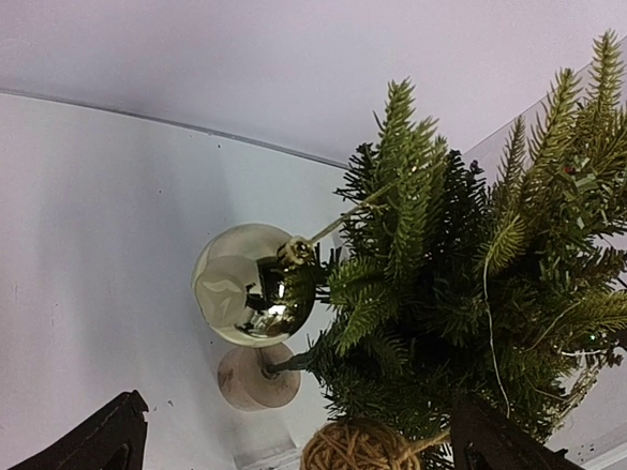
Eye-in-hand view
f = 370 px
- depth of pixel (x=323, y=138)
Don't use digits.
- Sixty-seven centimetres.
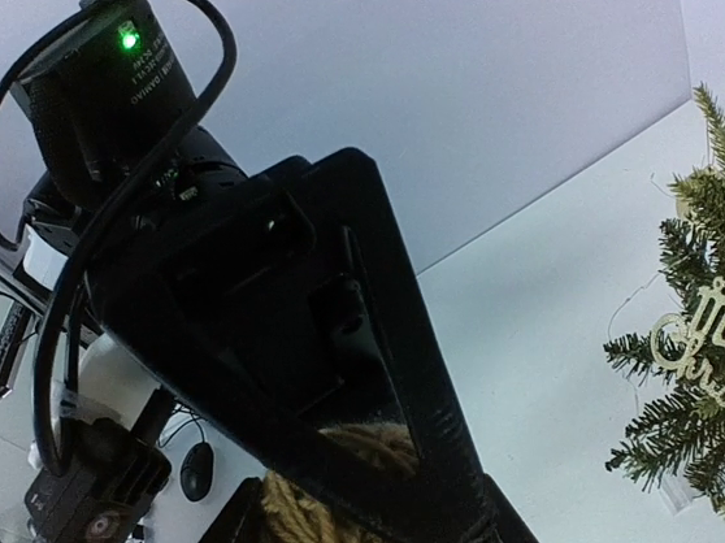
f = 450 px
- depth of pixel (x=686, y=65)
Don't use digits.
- Fifty-seven centimetres.
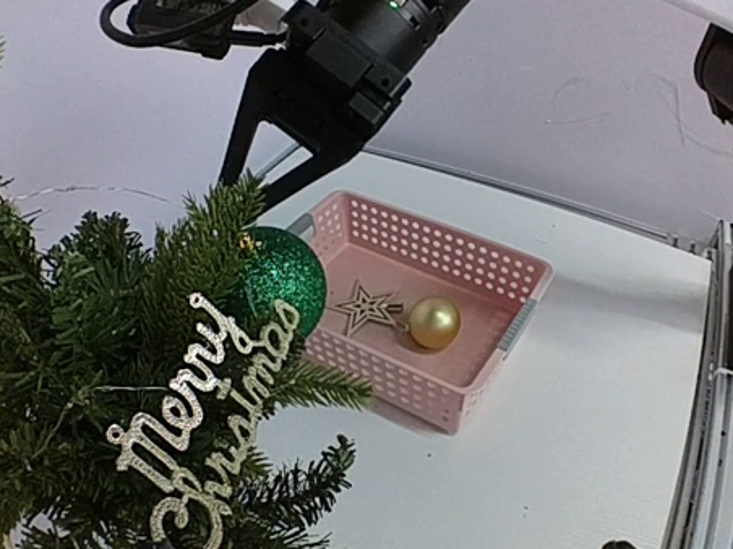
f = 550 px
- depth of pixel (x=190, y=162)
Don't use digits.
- Seventy-eight centimetres.
